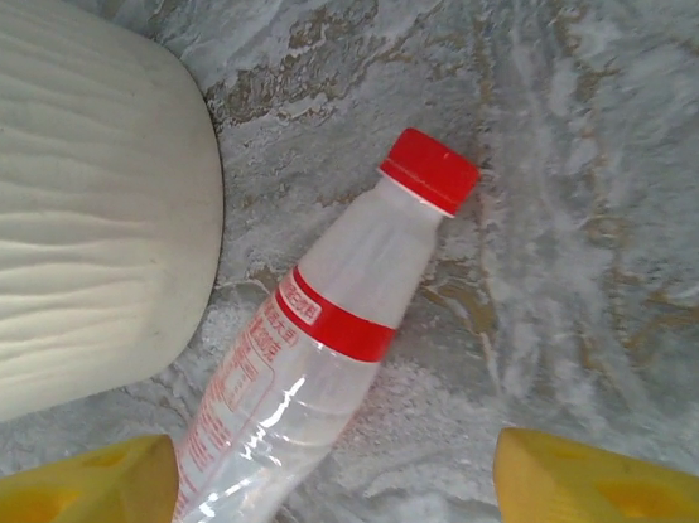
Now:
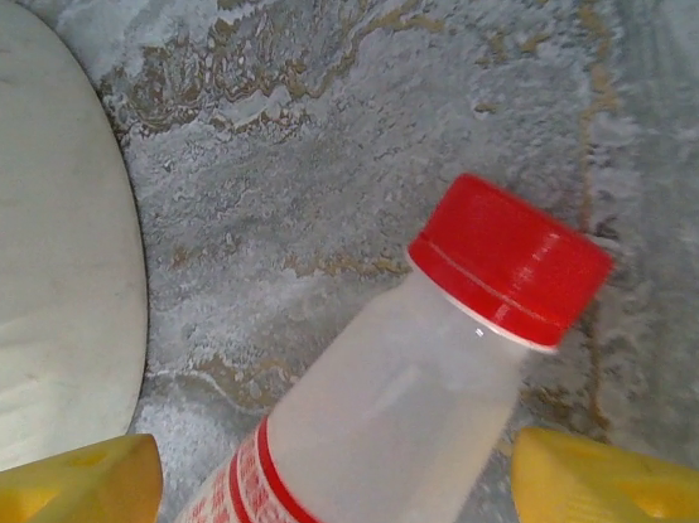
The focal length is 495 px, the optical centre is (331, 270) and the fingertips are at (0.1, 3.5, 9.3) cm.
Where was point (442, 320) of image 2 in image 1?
[397, 199]
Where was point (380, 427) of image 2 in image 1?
[360, 249]
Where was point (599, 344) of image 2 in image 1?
[483, 228]
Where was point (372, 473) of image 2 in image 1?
[353, 271]
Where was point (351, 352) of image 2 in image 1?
[348, 218]
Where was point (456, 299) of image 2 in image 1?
[404, 186]
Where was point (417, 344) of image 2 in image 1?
[384, 211]
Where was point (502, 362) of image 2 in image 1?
[428, 221]
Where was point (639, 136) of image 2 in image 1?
[501, 115]
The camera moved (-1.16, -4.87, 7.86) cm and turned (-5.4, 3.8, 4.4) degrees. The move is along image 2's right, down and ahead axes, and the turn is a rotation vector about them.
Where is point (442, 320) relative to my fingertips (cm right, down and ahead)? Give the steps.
Match in image 1: (397, 199)
Lens distortion: small
Without the rotation = (397, 199) rotated by (5.4, -3.8, -4.4) degrees = (357, 148)
Parallax in y = 148 − 320 = -172 px
Pixels from centre = 148 − 270 = -122 px
Depth = (focal length × move down − pixels from centre × move ahead) / parallax = (495 × (-4.87) − (-122) × 7.86) / (-172) = (-2410.65 − (-958.92)) / (-172) = -1451.73 / (-172) = 8.4 cm
Right of the camera = (x − centre x) × depth / focal length = (442 − 331) × 8.4 / 495 = 1.9 cm
Down from the camera = (y − centre y) × depth / focal length = (320 − 270) × 8.4 / 495 = 0.8 cm
From the fingertips = (right, down, depth) − fingertips = (1.9, 0.8, 8.4) − (0.1, 3.5, 9.3) = (1.8, -2.7, -0.9) cm
Between the fingers? no
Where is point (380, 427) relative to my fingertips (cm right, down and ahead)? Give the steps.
Match in image 1: (360, 249)
Lens distortion: small
Without the rotation = (360, 249) rotated by (5.4, -3.8, -4.4) degrees = (324, 201)
Parallax in y = 201 − 427 = -226 px
Pixels from centre = 201 − 270 = -69 px
Depth = (focal length × move down − pixels from centre × move ahead) / parallax = (495 × (-4.87) − (-69) × 7.86) / (-226) = (-2410.65 − (-542.34)) / (-226) = -1868.31 / (-226) = 8.3 cm
Right of the camera = (x − centre x) × depth / focal length = (380 − 331) × 8.3 / 495 = 0.8 cm
Down from the camera = (y − centre y) × depth / focal length = (427 − 270) × 8.3 / 495 = 2.6 cm
From the fingertips = (right, down, depth) − fingertips = (0.8, 2.6, 8.3) − (0.1, 3.5, 9.3) = (0.7, -0.9, -1.0) cm
Between the fingers? maybe
